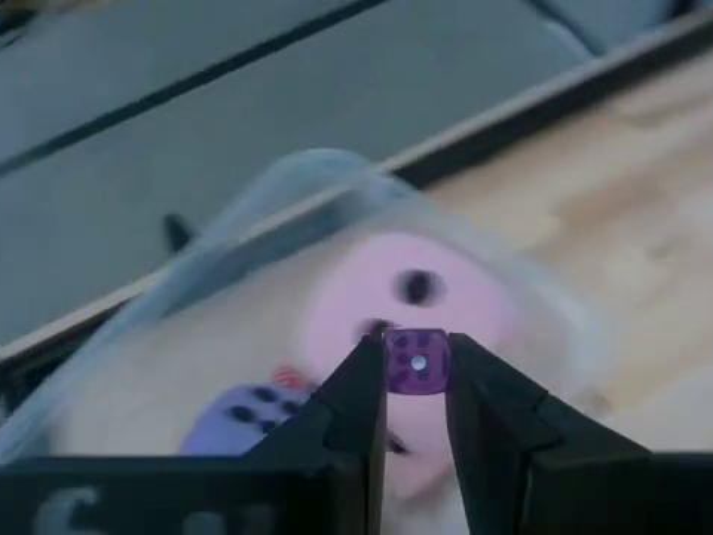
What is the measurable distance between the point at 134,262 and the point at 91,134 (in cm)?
62.0

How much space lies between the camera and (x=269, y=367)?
37.0 cm

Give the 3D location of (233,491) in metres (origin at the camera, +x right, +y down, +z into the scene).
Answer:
(-0.009, 0.016, 0.035)

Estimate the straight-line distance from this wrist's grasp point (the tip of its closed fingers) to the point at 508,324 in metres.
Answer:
0.105

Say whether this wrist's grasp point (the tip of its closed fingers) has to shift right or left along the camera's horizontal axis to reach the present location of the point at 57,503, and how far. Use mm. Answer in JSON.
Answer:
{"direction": "left", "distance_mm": 36}

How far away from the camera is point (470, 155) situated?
0.420 metres

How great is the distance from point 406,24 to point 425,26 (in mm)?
74

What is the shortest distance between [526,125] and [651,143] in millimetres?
109

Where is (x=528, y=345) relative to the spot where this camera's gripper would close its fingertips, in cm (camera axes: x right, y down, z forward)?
(11.2, 3.7, 23.9)

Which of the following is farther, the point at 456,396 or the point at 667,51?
the point at 667,51

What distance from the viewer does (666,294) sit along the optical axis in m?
0.350

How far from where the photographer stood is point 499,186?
41.3 cm

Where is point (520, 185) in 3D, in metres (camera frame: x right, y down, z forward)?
(0.142, -0.071, 0.411)

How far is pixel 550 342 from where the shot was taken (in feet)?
1.139

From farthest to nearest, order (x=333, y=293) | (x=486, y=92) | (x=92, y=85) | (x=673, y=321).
(x=92, y=85)
(x=486, y=92)
(x=673, y=321)
(x=333, y=293)

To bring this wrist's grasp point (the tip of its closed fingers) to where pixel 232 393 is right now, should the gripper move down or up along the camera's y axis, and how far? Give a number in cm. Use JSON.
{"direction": "down", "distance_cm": 5.3}

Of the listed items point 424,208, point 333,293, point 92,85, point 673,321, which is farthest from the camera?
point 92,85

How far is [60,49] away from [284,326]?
2.236 m

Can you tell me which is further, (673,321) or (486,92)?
(486,92)

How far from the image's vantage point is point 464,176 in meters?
0.423

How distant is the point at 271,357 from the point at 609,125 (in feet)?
1.176

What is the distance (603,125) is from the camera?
42.6 cm

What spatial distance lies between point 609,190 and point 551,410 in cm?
38.5

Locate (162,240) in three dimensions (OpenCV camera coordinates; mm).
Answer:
(-598, -85, 1506)

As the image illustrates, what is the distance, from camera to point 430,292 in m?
0.201

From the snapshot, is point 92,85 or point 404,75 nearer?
point 404,75

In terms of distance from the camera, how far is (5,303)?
1485 millimetres
